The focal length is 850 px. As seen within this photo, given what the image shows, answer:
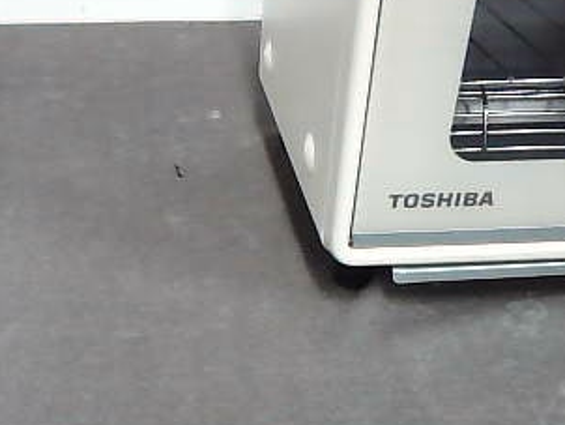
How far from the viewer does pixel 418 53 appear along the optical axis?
0.31 meters

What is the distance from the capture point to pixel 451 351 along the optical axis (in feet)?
1.14

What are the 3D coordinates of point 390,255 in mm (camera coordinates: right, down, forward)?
(44, 18, 354)

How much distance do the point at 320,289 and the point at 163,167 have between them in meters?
0.14

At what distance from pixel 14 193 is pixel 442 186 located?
0.745 ft

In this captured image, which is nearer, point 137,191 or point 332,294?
point 332,294

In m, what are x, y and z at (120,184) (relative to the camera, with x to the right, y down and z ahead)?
(-0.088, -0.016, 0.458)

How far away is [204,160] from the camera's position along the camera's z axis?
19.22 inches

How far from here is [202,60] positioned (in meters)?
0.63

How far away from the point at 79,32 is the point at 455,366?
1.490 ft

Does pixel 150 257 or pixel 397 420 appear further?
pixel 150 257

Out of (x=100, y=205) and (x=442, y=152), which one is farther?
(x=100, y=205)

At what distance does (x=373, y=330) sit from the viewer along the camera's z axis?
35.8cm

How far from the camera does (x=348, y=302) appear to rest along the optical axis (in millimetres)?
374

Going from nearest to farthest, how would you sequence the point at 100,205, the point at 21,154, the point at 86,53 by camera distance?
the point at 100,205, the point at 21,154, the point at 86,53

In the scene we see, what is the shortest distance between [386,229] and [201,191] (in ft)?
0.45

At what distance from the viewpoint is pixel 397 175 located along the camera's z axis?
0.34 meters

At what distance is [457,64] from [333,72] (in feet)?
0.15

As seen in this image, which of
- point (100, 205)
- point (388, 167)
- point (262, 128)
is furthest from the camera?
point (262, 128)

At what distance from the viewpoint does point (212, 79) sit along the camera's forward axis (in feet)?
1.97

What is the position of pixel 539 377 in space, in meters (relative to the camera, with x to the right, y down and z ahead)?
(0.099, 0.064, 0.338)

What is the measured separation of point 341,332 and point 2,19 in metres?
0.45

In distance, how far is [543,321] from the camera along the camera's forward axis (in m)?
0.37
